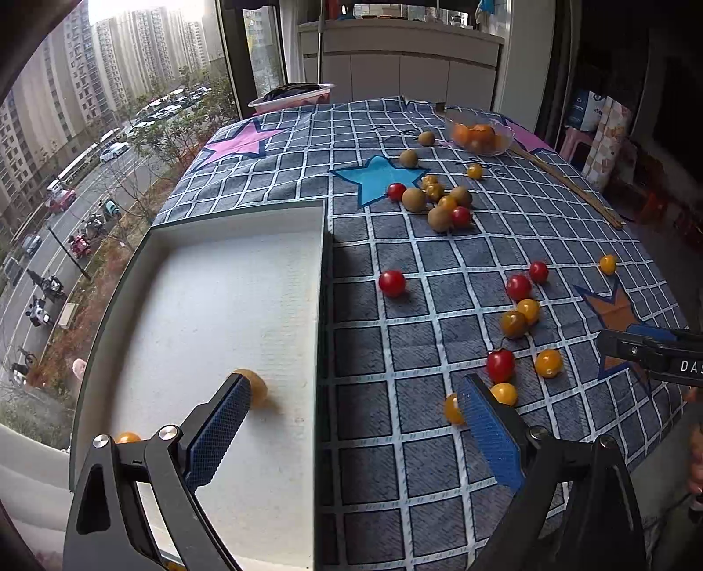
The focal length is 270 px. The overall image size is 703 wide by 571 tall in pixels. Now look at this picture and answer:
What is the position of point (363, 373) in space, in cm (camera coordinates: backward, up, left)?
(-18.1, -5.0, -0.6)

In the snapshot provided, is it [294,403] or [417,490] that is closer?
[417,490]

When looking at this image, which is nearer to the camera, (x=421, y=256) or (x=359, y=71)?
(x=421, y=256)

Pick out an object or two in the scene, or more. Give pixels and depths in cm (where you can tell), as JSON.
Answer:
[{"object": "brown fruit", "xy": [257, 388], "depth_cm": 15.3}, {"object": "small orange tomato", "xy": [127, 438]}, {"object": "red tomato", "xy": [392, 283], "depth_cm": 20.6}, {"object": "white tray", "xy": [211, 246], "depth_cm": 25.9}]

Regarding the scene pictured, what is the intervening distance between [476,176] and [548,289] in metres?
0.190

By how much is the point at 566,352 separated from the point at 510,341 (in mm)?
60

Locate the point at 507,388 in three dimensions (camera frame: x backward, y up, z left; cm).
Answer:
(-15.3, -5.9, -10.2)

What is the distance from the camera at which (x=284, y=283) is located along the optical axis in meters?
0.225

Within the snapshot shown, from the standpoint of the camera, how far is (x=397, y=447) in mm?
151

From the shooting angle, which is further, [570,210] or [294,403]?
[570,210]

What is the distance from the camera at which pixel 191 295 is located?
0.725 feet

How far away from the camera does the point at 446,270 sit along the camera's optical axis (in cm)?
22.9

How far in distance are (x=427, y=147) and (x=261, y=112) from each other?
92.0cm

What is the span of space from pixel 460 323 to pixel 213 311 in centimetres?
20.3

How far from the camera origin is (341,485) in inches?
5.45

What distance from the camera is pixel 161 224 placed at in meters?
0.238

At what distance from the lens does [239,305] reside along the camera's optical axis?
213mm

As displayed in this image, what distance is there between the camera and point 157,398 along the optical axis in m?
0.163
